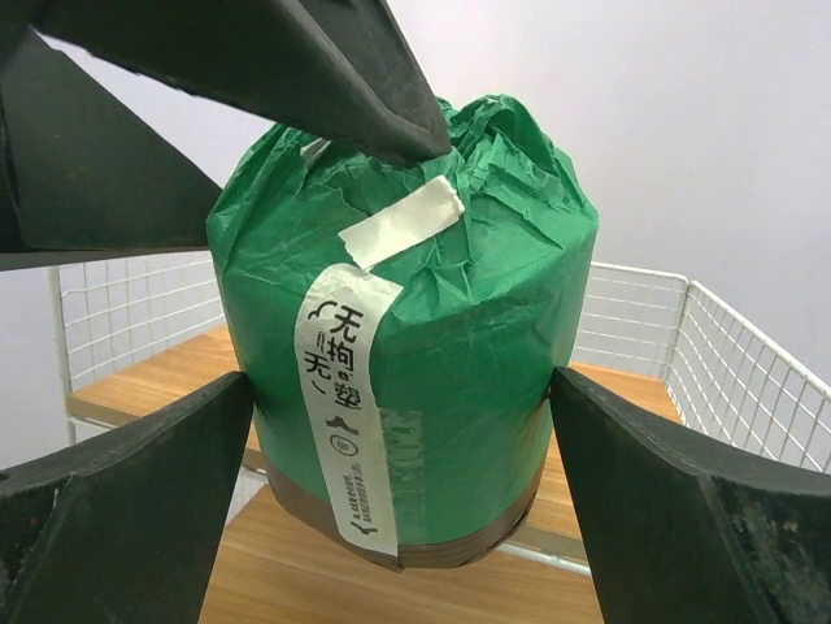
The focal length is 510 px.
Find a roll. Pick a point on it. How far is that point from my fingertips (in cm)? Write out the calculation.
Where the fingertips would meet: at (398, 382), depth ≈ 14.9 cm
Roll: at (416, 338), depth ≈ 9.9 cm
Forward = object depth − fingertip depth = 9.9 − 14.9 = -5.0 cm
Right of the fingertips ≈ 0.6 cm
Down from the fingertips ≈ -1.5 cm
Distance = √(forward² + right² + down²) = √((-5.0)² + 0.6² + (-1.5)²) = 5.3 cm
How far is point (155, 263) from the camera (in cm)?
27.4
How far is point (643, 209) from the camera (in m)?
0.478
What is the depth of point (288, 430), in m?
0.130
